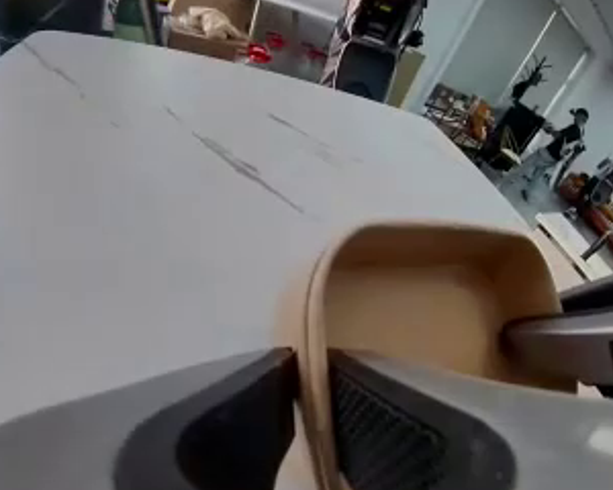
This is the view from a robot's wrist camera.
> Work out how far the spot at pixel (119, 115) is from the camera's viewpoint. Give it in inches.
8.9 in
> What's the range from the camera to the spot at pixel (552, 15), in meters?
2.585 m
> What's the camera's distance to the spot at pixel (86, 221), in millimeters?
159 mm
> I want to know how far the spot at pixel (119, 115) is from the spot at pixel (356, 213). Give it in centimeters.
22.4 cm
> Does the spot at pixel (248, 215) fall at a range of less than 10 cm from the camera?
no
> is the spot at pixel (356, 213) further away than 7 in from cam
yes
